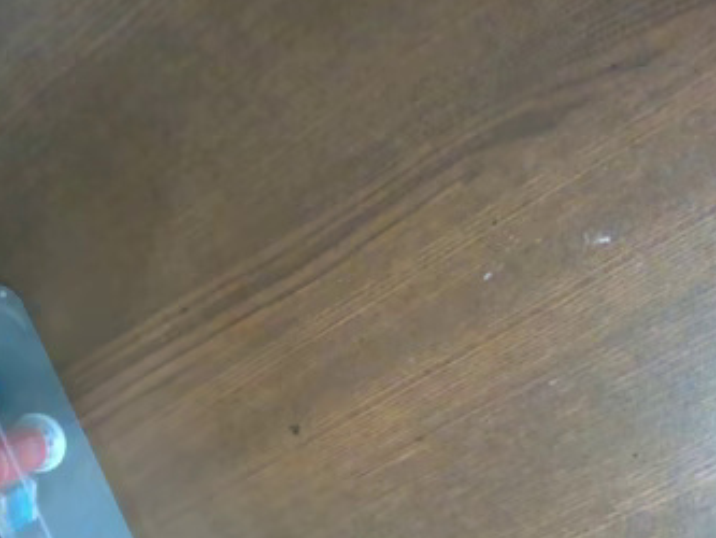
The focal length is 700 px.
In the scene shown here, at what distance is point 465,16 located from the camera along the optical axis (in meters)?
0.35

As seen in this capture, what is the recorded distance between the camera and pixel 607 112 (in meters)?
0.34

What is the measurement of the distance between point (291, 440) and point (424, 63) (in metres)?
0.21

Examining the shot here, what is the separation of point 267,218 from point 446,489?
0.555ft

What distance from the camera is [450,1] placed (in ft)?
1.16

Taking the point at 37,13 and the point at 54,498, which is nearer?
the point at 54,498

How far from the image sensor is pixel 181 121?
0.38 m

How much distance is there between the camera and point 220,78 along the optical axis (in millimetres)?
379

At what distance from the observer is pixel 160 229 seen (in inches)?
15.22

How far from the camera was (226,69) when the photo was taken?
1.242 feet

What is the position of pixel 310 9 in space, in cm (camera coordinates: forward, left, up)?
(36.9, 2.5, 13.3)

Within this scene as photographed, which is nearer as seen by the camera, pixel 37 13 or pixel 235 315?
pixel 235 315

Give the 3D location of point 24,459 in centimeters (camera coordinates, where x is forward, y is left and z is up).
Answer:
(34.0, 16.7, -9.5)

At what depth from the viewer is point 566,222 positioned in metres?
0.34

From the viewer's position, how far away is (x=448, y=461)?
35.2cm

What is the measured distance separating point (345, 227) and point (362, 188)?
0.02m

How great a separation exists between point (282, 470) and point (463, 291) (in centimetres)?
13.6

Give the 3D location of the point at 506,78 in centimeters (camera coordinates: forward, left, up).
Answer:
(34.7, -7.2, 9.2)

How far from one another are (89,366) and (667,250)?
314 millimetres

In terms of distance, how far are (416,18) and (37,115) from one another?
0.727ft

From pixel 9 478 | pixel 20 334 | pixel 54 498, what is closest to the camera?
pixel 9 478

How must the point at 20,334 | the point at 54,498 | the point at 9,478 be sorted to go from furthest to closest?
the point at 20,334 → the point at 54,498 → the point at 9,478

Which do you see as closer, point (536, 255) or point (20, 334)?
point (536, 255)
